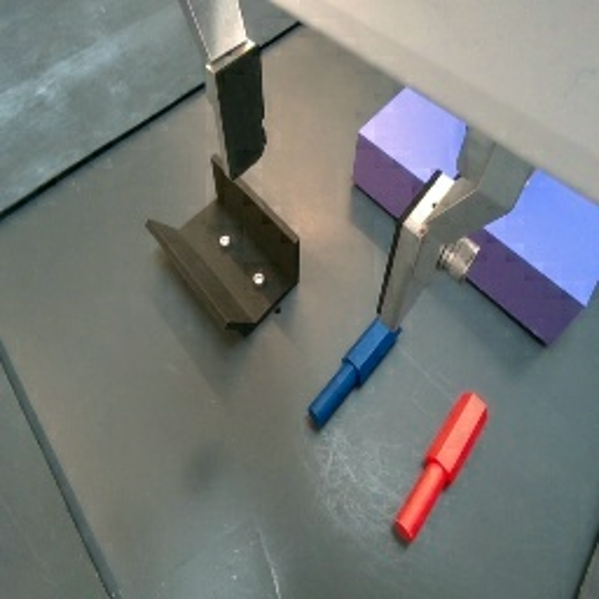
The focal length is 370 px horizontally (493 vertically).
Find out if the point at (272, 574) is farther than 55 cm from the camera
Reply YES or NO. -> NO
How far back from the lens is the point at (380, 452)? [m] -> 0.286 m
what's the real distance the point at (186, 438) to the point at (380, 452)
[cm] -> 15.4 cm
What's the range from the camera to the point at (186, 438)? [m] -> 0.290 m
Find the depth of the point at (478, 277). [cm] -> 34.6 cm
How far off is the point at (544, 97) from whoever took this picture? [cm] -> 5.6 cm
